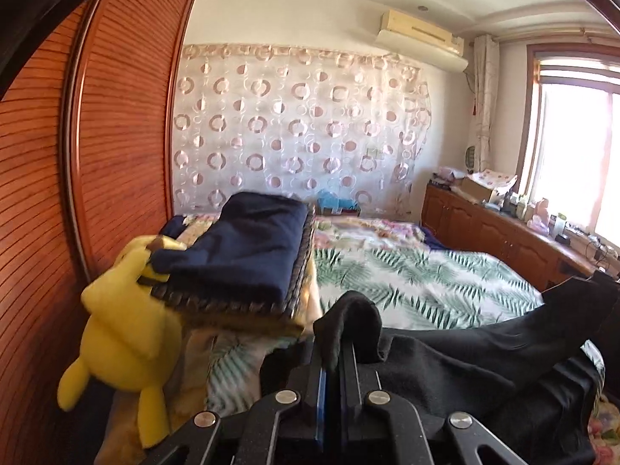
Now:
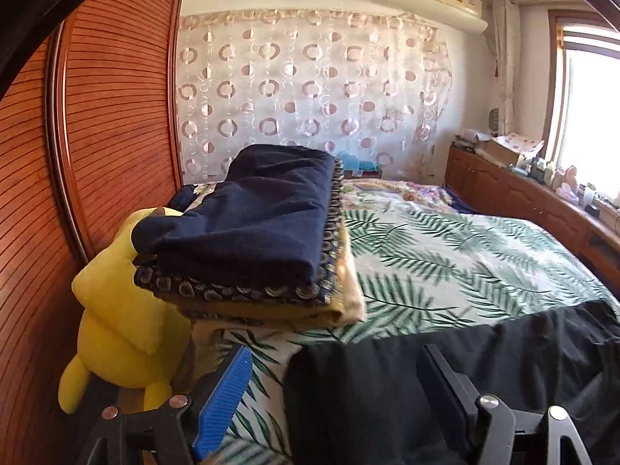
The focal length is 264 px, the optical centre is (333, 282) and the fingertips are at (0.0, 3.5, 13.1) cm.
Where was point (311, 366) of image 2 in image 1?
[280, 361]
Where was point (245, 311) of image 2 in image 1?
[234, 322]
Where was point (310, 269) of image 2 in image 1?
[281, 293]
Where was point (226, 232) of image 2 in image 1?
[222, 264]
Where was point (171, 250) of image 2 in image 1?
[180, 274]
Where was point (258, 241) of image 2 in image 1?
[245, 271]
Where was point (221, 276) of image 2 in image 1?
[217, 296]
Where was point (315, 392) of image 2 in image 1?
[282, 378]
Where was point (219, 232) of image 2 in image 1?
[217, 263]
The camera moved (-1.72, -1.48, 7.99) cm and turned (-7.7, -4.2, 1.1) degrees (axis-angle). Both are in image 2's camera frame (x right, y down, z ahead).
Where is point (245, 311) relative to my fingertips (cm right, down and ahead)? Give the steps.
Match in image 1: (234, 322)
Lens distortion: too large to triangulate
Estimated depth ≈ 19.7 cm
Right of the camera ≈ -6.9 cm
Down from the camera ≈ 2.3 cm
From the fingertips = (right, down, depth) - fingertips = (-6.9, 2.3, 19.7) - (0.0, 3.5, 13.1) = (-6.9, -1.2, 6.6) cm
Would closing now pinch that exact spot? no
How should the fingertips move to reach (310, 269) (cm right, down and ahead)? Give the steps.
Match in image 1: (281, 293)
Lens distortion: too large to triangulate
Estimated depth ≈ 17.6 cm
Right of the camera = (x - centre x) * depth / focal length = (310 - 333) * 17.6 / 264 = -1.5 cm
Down from the camera = (y - centre y) * depth / focal length = (269 - 282) * 17.6 / 264 = -0.9 cm
From the fingertips = (right, down, depth) - fingertips = (-1.5, -0.9, 17.6) - (0.0, 3.5, 13.1) = (-1.5, -4.4, 4.5) cm
Would closing now pinch that exact spot? no
